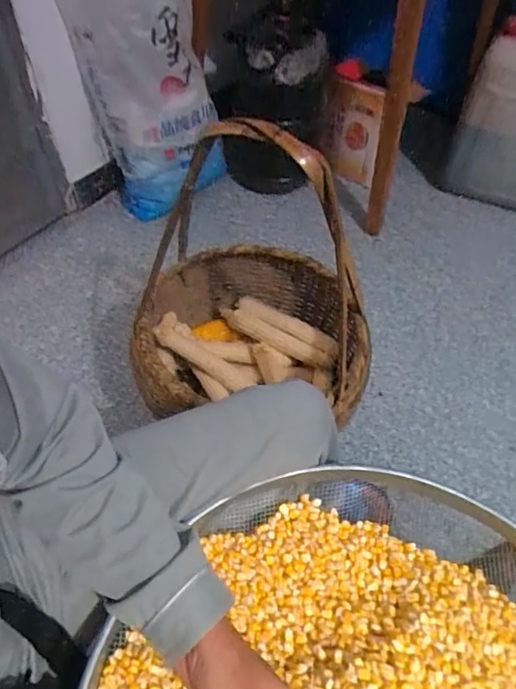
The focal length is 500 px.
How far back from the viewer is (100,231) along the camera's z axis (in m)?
1.325

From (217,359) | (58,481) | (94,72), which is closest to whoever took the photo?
(58,481)

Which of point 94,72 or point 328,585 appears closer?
point 328,585

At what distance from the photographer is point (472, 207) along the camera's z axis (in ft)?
4.846

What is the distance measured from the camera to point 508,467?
100.4 cm

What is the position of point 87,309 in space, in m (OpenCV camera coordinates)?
(-0.399, -0.079, 1.161)

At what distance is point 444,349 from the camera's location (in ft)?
3.918

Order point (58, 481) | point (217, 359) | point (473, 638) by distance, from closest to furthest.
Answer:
point (58, 481)
point (473, 638)
point (217, 359)

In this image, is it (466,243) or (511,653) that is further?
(466,243)

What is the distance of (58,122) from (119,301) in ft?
1.459

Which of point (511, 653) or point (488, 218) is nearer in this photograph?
point (511, 653)

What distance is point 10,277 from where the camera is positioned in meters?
1.177

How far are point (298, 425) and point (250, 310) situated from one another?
0.493 metres

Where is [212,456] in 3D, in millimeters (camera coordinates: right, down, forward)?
(-45, 109, 479)

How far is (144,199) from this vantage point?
1282 mm

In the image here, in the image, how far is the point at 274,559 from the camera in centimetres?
50.4

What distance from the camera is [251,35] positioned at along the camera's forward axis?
109.8cm

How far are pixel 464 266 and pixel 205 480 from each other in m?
1.124

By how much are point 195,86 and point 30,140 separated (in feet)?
1.362

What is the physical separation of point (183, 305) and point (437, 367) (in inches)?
23.68

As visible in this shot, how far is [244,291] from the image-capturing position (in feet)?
3.357

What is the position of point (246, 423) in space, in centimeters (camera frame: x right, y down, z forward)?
(-1.2, 8.0, 49.9)

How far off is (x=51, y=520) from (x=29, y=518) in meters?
0.020
